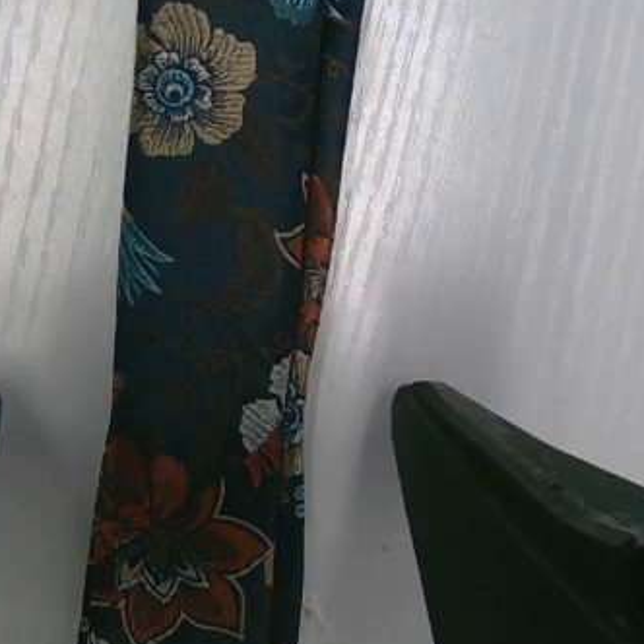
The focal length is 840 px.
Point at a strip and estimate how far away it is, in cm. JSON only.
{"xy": [224, 418], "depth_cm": 14.5}
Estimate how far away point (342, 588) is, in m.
0.16
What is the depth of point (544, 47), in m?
0.15
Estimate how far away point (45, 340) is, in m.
0.16
